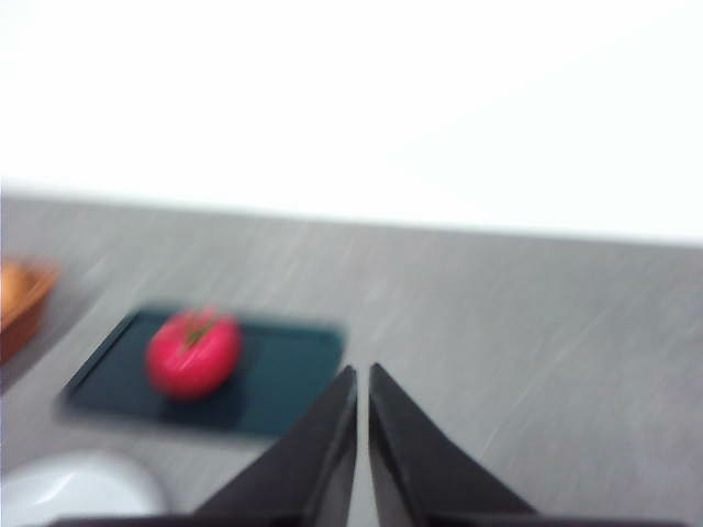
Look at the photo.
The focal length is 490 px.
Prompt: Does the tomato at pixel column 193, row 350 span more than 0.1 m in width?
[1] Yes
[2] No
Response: [2]

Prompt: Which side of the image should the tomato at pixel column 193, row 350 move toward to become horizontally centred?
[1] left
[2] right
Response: [2]

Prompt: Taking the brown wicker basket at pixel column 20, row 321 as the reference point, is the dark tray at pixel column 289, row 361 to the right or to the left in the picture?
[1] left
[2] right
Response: [2]

